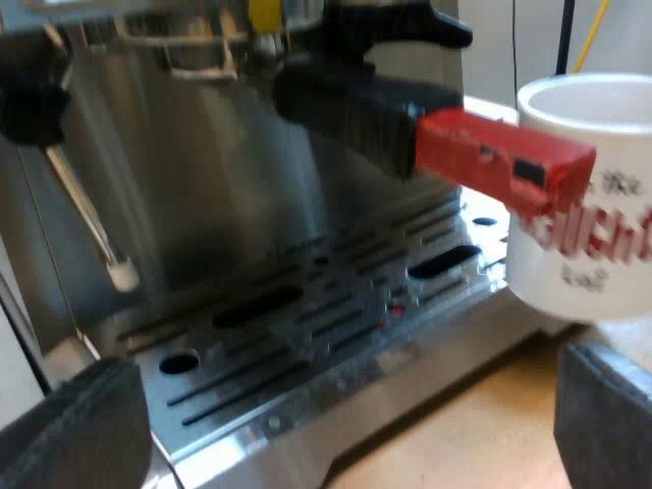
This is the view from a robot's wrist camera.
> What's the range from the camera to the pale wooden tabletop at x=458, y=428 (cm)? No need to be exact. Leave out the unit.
33
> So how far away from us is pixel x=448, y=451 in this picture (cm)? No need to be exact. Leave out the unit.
32
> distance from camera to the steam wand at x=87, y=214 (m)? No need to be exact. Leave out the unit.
0.30
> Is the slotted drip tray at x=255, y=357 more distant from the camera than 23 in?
no
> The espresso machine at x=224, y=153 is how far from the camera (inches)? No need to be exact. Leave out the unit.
13
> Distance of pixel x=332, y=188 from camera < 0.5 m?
yes
